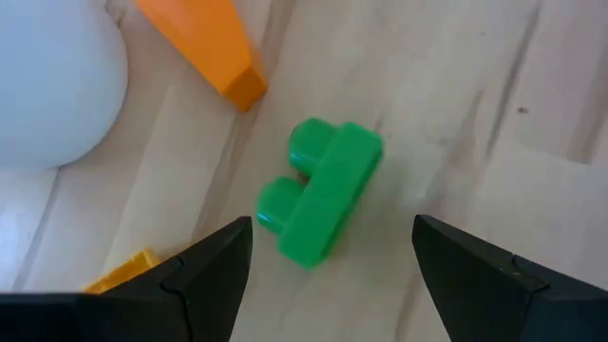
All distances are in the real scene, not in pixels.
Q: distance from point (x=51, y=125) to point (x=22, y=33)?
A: The straight-line distance between point (x=51, y=125) and point (x=22, y=33) is 1.7 inches.
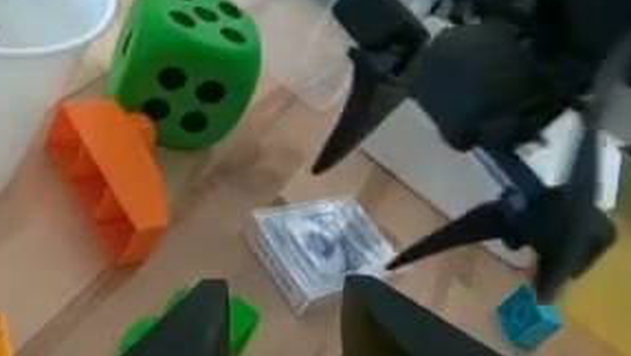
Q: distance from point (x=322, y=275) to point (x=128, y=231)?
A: The straight-line distance between point (x=322, y=275) and point (x=128, y=231) is 4.8 inches.
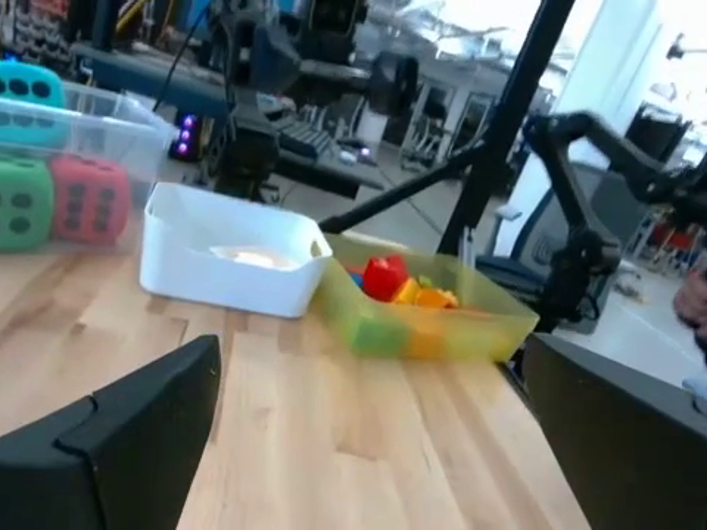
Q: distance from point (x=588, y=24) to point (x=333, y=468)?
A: The straight-line distance between point (x=588, y=24) and point (x=333, y=468) is 155.9 inches.
